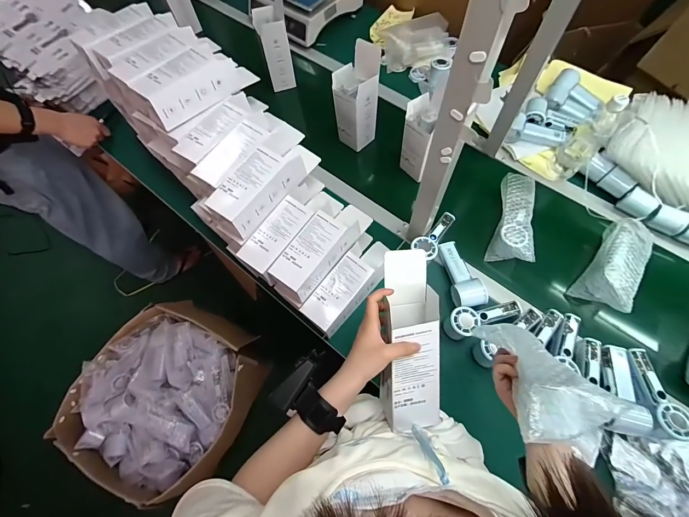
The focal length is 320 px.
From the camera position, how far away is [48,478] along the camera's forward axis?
4.751 feet

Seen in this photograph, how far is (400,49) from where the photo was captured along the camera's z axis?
96.3 centimetres

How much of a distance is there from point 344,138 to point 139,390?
982 mm

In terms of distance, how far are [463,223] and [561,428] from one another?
75.2cm

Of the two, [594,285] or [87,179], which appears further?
[87,179]

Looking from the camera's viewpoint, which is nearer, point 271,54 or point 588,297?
point 588,297

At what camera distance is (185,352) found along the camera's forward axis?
1058 mm

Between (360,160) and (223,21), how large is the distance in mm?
929

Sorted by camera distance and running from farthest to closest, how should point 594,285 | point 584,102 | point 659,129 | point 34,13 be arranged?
1. point 34,13
2. point 584,102
3. point 659,129
4. point 594,285

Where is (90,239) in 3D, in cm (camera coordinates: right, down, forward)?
(-90.2, -6.7, 115.2)

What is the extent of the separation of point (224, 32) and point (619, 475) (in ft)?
6.16

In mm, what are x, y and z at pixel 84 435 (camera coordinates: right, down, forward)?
(-782, 530, 974)

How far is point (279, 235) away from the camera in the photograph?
25.07 inches

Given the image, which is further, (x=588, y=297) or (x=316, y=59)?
(x=316, y=59)

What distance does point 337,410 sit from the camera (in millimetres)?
400

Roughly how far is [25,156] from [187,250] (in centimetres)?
77.0

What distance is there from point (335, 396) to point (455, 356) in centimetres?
35.4

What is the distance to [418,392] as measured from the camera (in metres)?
0.45

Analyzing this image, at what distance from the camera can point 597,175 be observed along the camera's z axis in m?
0.78

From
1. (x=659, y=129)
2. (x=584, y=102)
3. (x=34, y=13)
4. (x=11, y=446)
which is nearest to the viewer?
(x=659, y=129)

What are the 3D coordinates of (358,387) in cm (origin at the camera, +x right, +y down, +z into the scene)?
(1.7, 16.0, 40.2)

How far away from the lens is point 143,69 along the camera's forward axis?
640mm

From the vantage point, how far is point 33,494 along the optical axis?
137.9cm
